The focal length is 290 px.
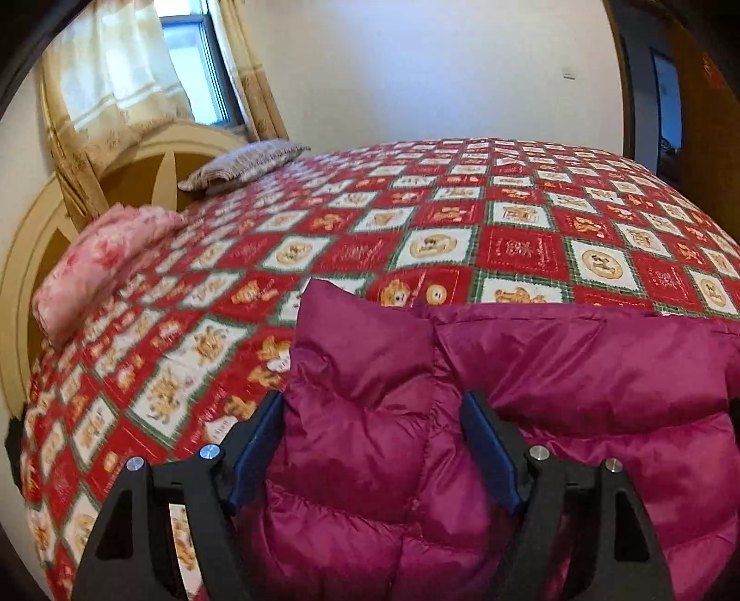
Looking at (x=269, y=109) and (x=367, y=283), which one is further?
(x=269, y=109)

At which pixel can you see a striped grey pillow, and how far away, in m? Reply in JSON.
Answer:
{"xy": [241, 164], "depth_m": 0.975}

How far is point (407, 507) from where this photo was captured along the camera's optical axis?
88 millimetres

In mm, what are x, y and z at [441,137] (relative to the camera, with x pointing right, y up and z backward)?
(450, 1185, -1568)

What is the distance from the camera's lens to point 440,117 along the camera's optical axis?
1484mm

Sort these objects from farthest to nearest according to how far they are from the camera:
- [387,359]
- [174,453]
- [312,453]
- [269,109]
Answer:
[269,109]
[174,453]
[387,359]
[312,453]

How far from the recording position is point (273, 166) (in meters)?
1.097

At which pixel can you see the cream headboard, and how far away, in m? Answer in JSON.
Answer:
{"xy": [153, 162], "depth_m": 0.832}

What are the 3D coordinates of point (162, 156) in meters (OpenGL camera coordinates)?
(-0.952, 0.729, -0.867)

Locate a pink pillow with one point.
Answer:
(96, 263)

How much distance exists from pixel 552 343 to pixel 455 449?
2.43 inches

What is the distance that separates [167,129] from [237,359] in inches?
53.95

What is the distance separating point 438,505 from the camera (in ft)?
0.271

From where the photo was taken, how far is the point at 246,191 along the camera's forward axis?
86.1 cm

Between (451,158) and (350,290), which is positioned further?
(451,158)

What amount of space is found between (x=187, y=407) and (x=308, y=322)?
0.164 m

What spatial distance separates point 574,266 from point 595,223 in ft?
0.434

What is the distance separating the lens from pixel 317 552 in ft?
0.243

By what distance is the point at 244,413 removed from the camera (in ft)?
0.605

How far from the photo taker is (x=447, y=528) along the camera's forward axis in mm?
76
